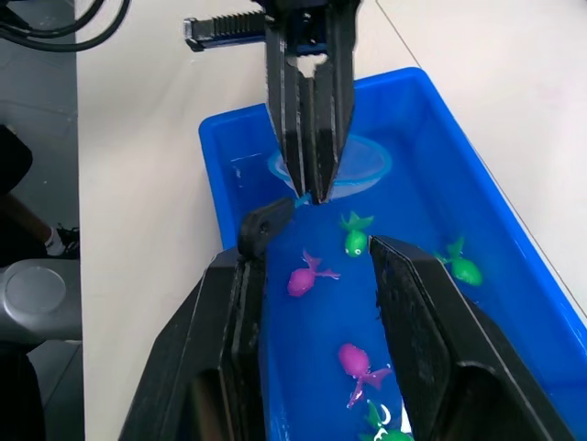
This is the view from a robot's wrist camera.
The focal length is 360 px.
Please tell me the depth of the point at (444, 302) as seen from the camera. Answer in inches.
2.5 in.

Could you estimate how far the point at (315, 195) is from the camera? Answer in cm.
13.2 cm.

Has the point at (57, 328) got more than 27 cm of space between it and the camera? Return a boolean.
True

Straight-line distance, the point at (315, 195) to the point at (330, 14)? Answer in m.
0.068 m.

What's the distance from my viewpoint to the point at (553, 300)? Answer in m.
0.201 m.

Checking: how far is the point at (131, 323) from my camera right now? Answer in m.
0.273 m.

